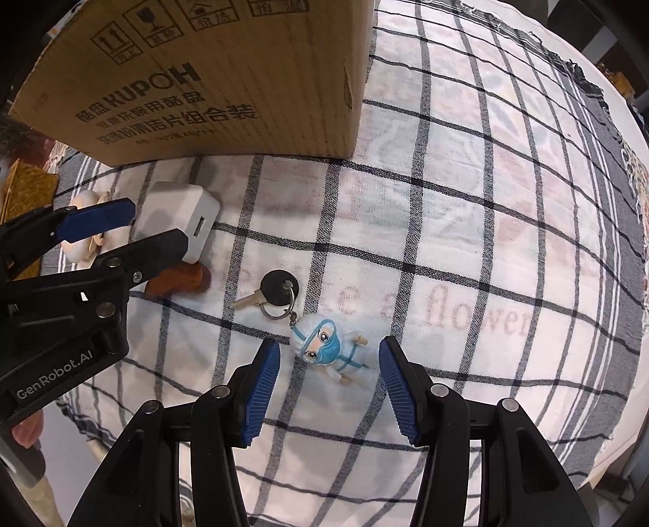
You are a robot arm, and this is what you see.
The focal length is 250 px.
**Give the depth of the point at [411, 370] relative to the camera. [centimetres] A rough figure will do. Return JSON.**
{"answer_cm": 8}

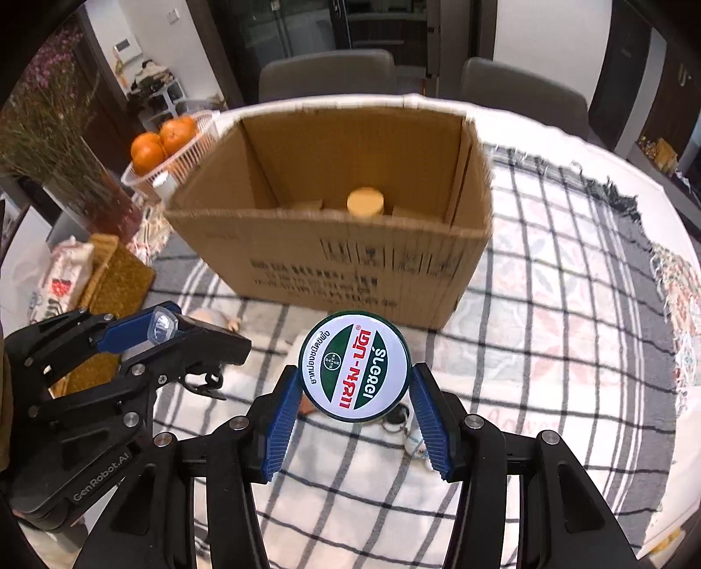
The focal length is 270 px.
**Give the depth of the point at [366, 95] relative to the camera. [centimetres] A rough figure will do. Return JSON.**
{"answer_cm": 51}

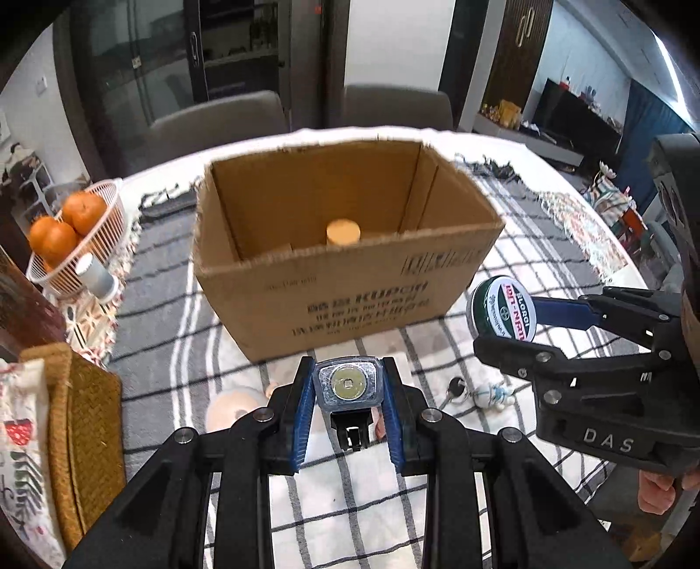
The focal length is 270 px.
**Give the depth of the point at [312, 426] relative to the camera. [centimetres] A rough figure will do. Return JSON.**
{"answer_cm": 24}

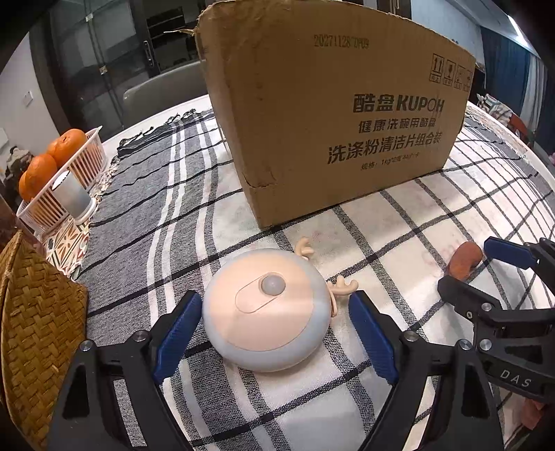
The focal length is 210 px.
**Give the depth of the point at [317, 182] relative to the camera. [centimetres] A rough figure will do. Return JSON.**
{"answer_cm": 14}

